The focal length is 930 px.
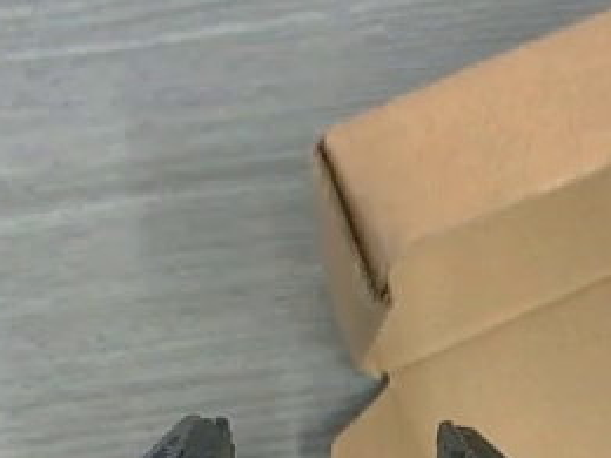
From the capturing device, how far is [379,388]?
0.208 meters

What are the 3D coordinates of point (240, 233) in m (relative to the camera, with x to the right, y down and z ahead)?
(-0.014, 0.001, 0.212)

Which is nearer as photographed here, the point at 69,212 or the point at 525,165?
the point at 525,165

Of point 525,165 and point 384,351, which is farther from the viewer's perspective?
point 384,351

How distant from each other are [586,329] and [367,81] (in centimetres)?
7.7

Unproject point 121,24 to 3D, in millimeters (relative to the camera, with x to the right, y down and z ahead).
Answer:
(-41, -46, 217)

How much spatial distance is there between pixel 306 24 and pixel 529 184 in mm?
104

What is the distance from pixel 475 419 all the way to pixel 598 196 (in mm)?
60

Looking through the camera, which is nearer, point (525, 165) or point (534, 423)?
point (525, 165)

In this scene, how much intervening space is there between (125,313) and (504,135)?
0.108 m

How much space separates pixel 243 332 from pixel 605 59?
10.6 centimetres

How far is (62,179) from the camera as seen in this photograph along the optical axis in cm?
21.2

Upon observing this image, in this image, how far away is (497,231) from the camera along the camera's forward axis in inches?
8.38

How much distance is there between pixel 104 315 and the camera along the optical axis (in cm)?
20.8

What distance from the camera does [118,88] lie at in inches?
8.48

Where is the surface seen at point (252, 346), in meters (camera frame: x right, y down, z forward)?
(-0.012, 0.027, 0.209)

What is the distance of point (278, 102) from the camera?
21.6 cm

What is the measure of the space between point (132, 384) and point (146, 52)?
7.5 centimetres

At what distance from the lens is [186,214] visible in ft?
0.696

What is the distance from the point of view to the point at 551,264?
0.213m

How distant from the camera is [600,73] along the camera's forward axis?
0.132 m
